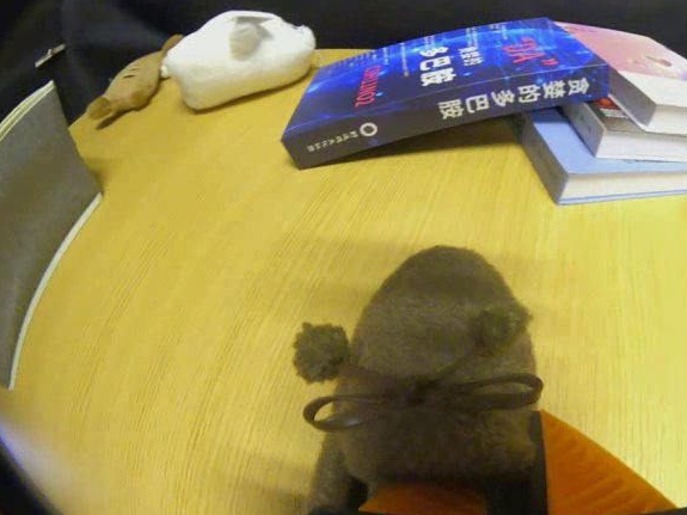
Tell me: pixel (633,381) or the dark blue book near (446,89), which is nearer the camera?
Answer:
Pixel (633,381) is nearer the lens.
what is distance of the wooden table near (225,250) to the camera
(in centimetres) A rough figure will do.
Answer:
About 29 cm from the camera.
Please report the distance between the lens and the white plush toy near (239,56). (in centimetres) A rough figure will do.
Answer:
Depth: 39 cm.
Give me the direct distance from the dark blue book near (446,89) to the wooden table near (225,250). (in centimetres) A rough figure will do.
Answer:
Around 21 cm.
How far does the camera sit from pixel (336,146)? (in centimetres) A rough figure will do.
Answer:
Approximately 31 cm.
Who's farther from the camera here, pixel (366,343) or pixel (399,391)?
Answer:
The more distant is pixel (366,343).
